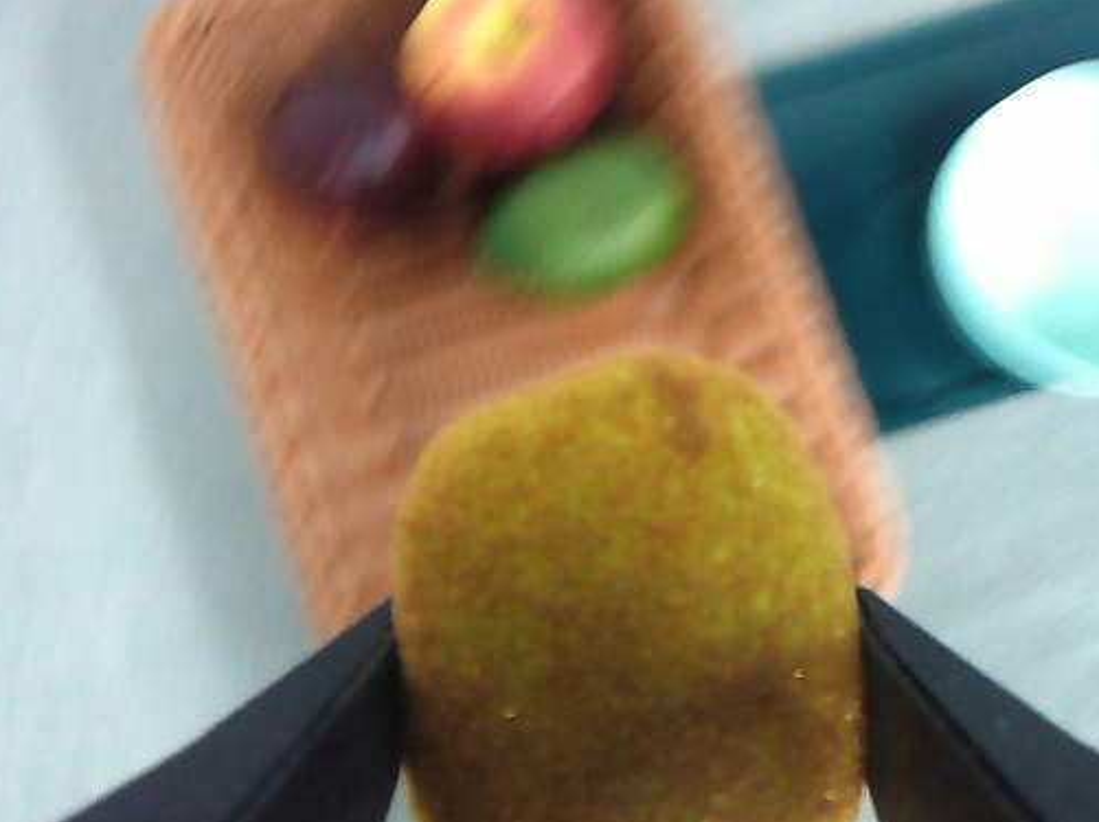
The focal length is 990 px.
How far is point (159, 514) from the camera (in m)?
0.40
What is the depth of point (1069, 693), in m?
0.40
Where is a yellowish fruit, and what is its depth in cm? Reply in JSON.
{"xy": [630, 623], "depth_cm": 10.2}
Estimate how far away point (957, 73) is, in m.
0.43
